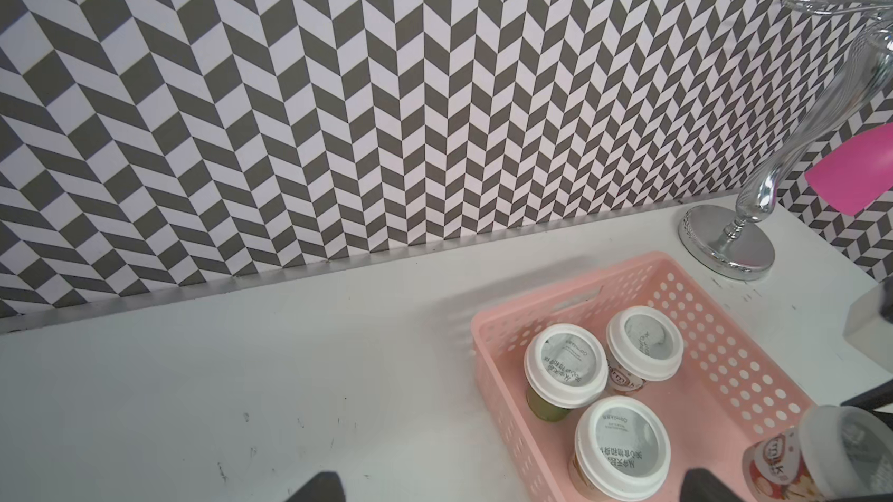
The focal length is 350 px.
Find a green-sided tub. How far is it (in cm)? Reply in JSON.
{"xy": [547, 406], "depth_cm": 32.9}
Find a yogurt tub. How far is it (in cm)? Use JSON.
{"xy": [774, 467], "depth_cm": 25.6}
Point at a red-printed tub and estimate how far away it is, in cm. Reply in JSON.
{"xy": [645, 343], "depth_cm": 34.3}
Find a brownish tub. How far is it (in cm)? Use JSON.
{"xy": [621, 449], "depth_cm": 27.3}
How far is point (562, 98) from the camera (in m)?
0.428
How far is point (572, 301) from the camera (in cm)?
37.6
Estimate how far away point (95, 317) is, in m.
0.355
